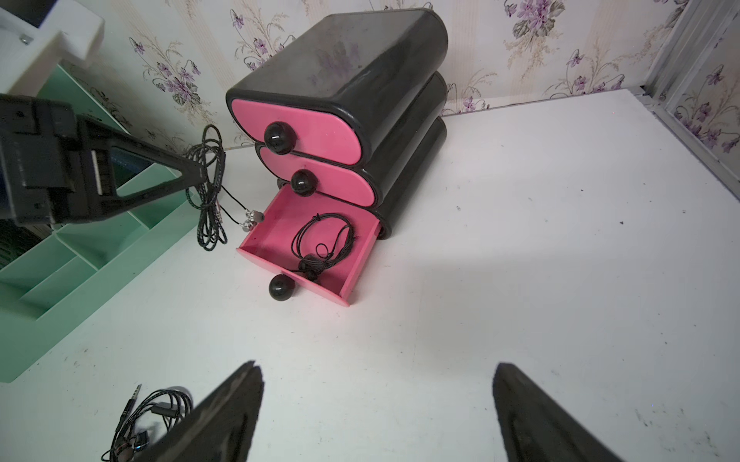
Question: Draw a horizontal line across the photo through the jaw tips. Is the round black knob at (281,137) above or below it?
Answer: In the photo, the round black knob at (281,137) is above the jaw tips.

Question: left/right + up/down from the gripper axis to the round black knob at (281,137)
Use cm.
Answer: It's 9.1 cm to the left and 5.0 cm up in the gripper's frame.

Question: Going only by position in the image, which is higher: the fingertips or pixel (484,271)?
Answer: In the image, pixel (484,271) appears higher than the fingertips.

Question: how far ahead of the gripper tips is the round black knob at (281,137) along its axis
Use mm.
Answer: 203 mm in the pointing direction.

